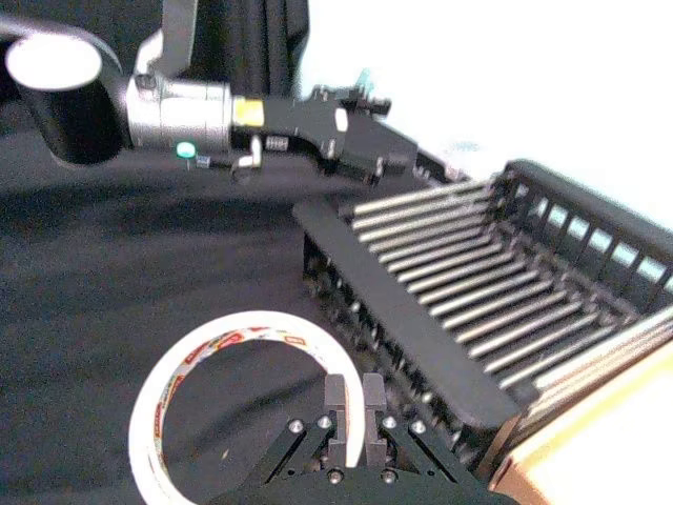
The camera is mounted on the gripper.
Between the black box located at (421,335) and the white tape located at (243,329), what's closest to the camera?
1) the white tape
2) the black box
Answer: 1) the white tape
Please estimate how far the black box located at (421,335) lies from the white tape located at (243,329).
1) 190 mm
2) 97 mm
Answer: 2) 97 mm
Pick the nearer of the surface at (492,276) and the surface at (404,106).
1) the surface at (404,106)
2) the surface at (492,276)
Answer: 2) the surface at (492,276)
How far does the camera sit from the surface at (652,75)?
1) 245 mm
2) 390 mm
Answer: 2) 390 mm
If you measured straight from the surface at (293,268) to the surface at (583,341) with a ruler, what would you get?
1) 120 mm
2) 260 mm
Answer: 2) 260 mm
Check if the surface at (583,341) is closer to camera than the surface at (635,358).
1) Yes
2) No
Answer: 2) No
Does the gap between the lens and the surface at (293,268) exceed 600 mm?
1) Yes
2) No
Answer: 2) No
